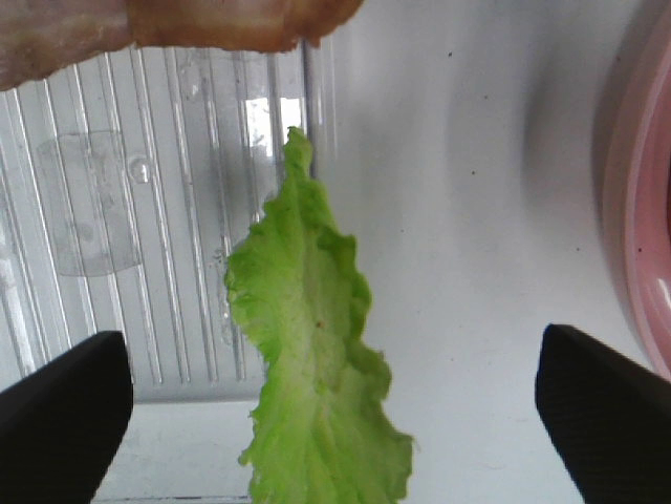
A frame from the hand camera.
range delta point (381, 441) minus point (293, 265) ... -7.1cm.
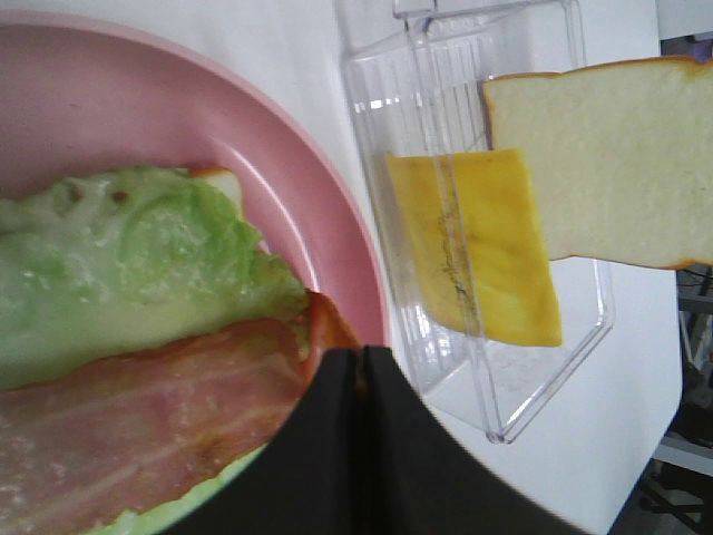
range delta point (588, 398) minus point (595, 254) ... 14.0cm.
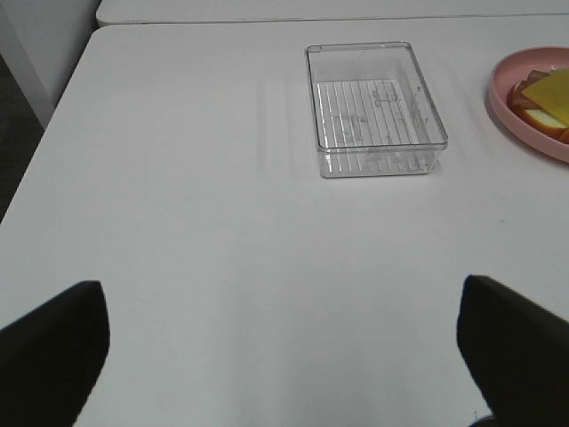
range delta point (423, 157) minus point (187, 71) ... -14.2cm.
